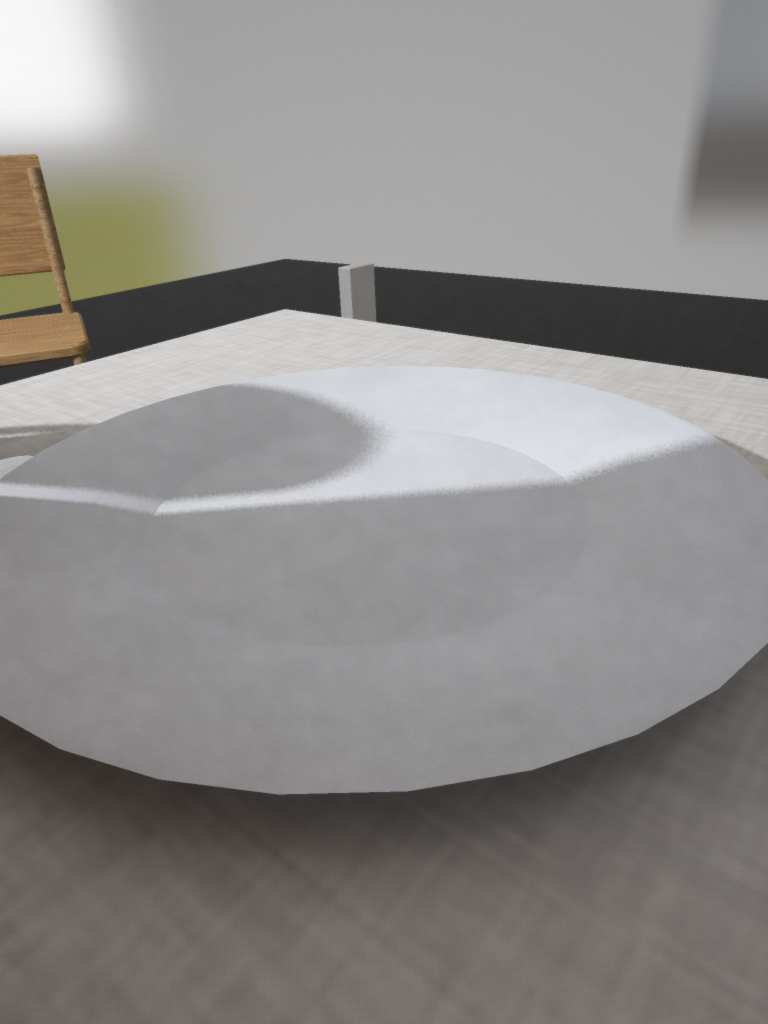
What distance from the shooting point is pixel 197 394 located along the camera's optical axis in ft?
1.021

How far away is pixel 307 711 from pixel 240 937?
4.0 cm

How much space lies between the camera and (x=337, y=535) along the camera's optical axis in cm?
21.8

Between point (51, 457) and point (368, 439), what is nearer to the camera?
point (51, 457)

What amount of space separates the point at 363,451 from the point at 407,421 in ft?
0.108

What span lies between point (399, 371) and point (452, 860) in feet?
0.806

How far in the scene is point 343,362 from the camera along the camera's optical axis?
403mm

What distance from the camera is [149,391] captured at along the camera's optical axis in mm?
370

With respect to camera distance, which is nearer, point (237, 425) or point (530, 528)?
point (530, 528)

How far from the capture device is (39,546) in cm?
20.3

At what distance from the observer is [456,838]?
12.6cm

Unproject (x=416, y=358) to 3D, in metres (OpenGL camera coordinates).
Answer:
(0.019, 0.090, -0.405)

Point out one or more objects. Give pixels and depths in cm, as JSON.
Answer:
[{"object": "plate", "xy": [374, 579], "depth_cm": 19.5}]

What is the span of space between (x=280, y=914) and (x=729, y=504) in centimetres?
16.5

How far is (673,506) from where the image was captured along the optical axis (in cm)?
21.1

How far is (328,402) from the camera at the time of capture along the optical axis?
31.1 cm

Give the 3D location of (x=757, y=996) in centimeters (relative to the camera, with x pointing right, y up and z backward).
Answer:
(5.5, -7.1, -10.1)

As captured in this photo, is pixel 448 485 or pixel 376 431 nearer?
pixel 448 485
